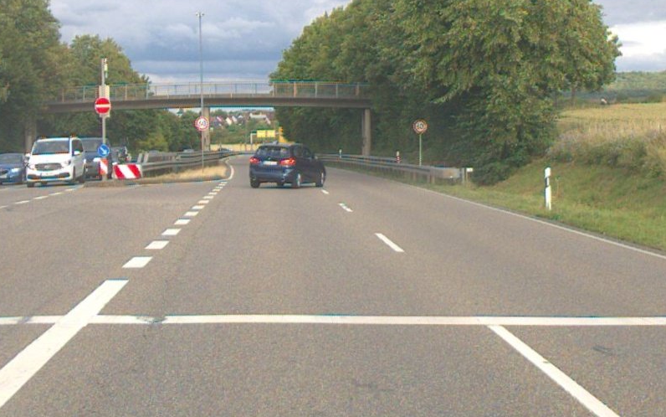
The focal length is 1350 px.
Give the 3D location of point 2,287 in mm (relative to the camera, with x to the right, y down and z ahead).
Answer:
(-3583, 818, 14575)

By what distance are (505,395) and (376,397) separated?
795mm

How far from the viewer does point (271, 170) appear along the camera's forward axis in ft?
156

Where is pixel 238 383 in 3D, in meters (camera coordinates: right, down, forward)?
(-0.60, 1.06, 8.63)

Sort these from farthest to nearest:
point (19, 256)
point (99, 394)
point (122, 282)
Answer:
point (19, 256) → point (122, 282) → point (99, 394)

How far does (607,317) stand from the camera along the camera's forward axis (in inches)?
480

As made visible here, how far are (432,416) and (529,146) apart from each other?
4778 centimetres

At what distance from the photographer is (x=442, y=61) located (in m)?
54.1

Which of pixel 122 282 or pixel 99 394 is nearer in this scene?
pixel 99 394

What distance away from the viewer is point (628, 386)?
874cm

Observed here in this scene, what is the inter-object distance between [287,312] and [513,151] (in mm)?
43285

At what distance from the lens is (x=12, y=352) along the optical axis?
9.78 meters

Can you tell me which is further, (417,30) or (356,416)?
(417,30)

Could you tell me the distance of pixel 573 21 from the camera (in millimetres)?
54660

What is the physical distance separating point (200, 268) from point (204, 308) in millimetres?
4200

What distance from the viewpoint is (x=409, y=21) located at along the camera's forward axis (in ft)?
178

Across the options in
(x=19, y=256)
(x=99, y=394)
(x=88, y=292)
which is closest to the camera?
(x=99, y=394)

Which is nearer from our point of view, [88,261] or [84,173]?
[88,261]

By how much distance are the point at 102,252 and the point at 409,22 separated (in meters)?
36.4

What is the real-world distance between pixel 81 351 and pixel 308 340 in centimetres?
175

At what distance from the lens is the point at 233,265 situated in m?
17.1

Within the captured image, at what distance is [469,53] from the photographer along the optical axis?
5398 centimetres

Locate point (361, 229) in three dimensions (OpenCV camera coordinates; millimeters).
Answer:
(531, 368, 24785)
